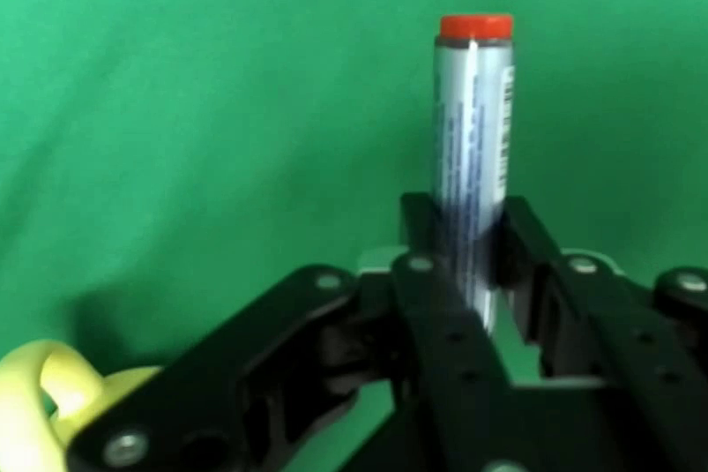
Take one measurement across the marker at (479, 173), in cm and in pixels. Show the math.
Actual size: about 1.7 cm
Opposite edges: (437, 173), (507, 173)
Size in the image = 507 - 437 = 70 px
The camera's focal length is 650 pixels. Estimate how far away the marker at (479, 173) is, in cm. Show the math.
Depth = focal length * actual size / size in the image = 650 * 1.7 / 70 = 15.8 cm
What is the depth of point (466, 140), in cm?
15.1
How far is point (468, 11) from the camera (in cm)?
24.8
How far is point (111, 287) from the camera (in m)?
0.236
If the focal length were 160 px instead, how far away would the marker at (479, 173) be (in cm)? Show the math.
Depth = focal length * actual size / size in the image = 160 * 1.7 / 70 = 3.9 cm
